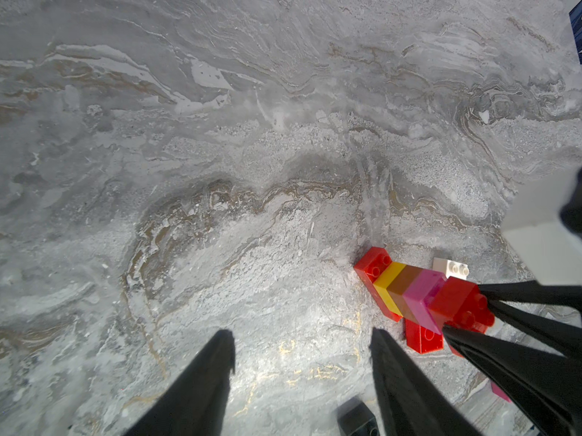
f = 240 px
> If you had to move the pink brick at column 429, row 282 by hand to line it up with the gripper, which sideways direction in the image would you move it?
left
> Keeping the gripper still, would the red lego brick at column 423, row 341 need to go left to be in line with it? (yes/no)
yes
